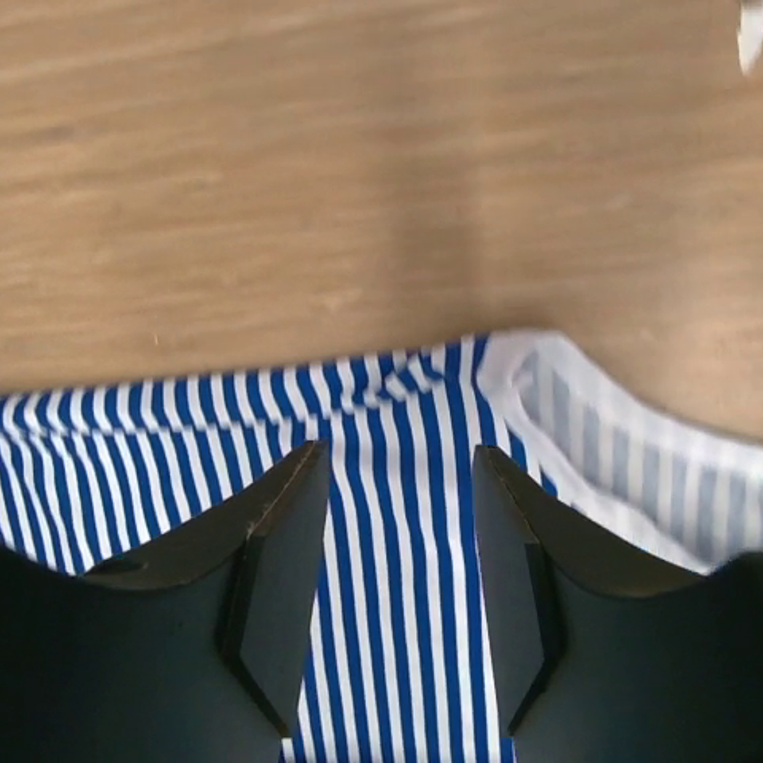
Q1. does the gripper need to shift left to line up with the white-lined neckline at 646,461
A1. No.

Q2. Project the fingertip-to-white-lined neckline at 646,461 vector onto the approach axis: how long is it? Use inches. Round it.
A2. About 1 in.

